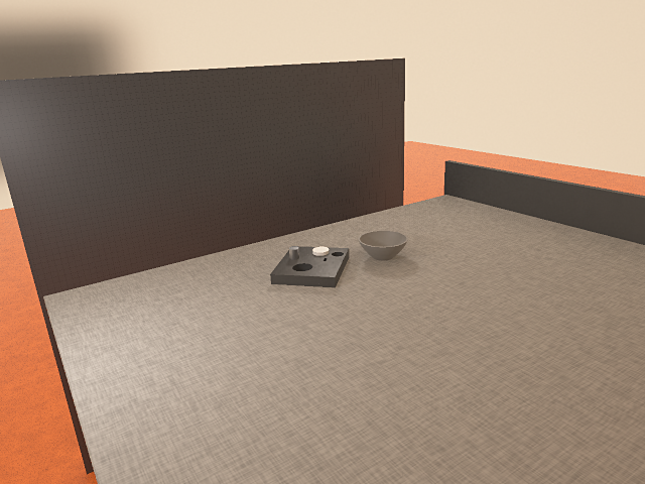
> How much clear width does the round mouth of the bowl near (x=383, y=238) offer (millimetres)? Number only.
116
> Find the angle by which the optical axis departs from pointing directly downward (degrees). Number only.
70
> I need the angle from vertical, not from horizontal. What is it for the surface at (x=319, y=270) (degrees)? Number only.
90
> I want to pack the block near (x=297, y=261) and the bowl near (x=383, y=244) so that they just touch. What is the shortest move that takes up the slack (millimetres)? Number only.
31
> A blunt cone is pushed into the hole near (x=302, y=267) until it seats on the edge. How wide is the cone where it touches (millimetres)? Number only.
47
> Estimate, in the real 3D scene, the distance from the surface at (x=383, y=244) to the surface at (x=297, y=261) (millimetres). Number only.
242
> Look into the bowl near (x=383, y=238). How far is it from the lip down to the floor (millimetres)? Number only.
45
